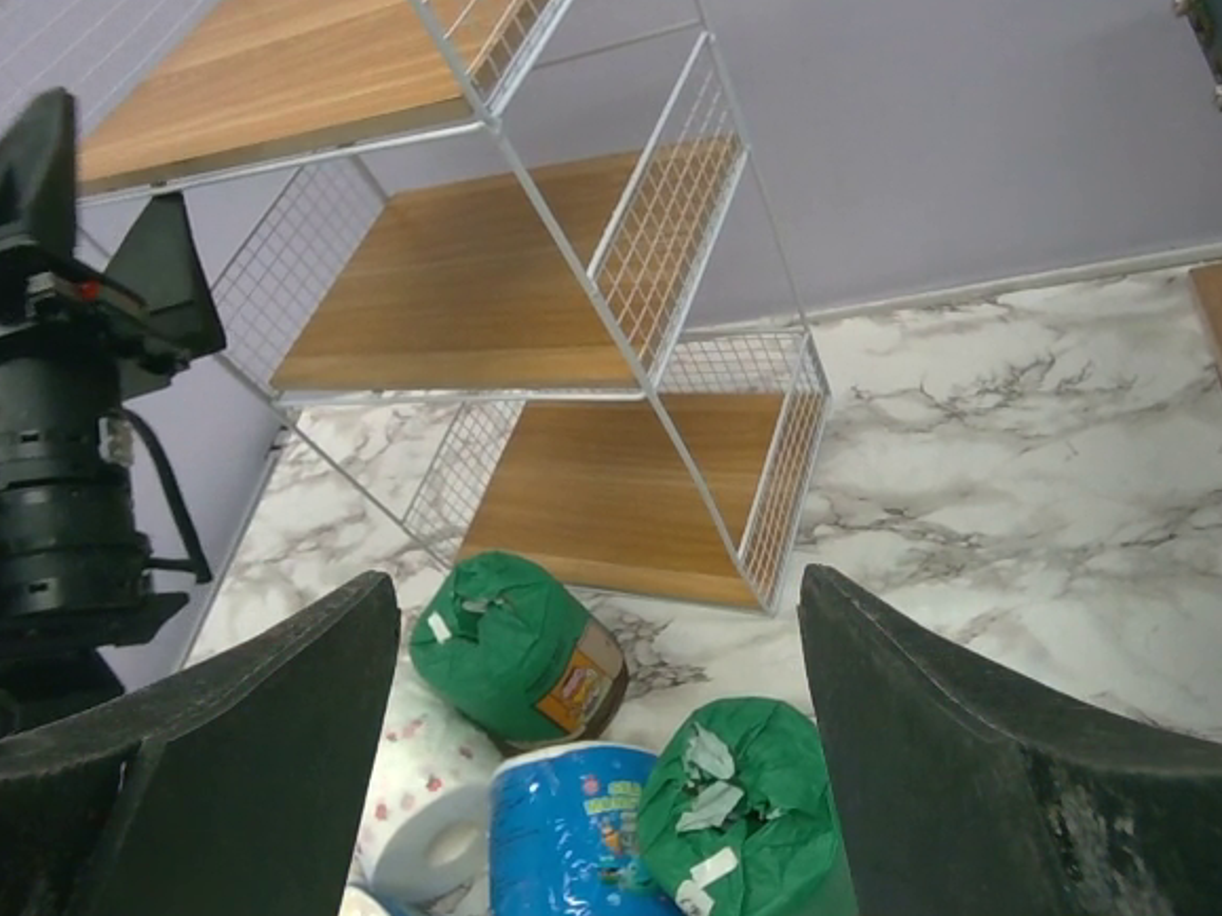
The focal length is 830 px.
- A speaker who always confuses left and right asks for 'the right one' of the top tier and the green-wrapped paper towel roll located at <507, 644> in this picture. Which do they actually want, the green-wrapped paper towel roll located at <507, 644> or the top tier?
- The top tier
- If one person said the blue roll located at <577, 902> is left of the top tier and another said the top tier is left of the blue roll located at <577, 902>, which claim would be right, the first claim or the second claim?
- The second claim
